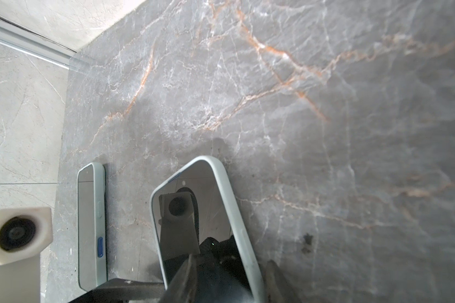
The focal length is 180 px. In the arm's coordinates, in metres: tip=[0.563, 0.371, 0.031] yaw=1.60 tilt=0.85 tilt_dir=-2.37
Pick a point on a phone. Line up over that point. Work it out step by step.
Phone: pixel (194, 209)
Going straight down, the gripper lands at: (235, 264)
Error right in the picture ≈ -0.032 m
Error up in the picture ≈ 0.025 m
Picture right, in the arm's axes = (cos(yaw), sin(yaw)) = (cos(1.60), sin(1.60)) = (-0.029, 1.000)
Picture up, in the arm's axes = (-sin(yaw), cos(yaw)) = (-1.000, -0.029)
Move = error right × picture right + error up × picture up = -0.032 × (-0.029, 1.000) + 0.025 × (-1.000, -0.029) = (-0.024, -0.033) m
Goal = tip + move = (0.563, 0.371) + (-0.024, -0.033) = (0.539, 0.338) m
Length of the move = √((-0.024)² + (-0.033)²) = 0.041 m
Lined up before moving (within 0.02 m)? 0.041 ≥ 0.02, so no
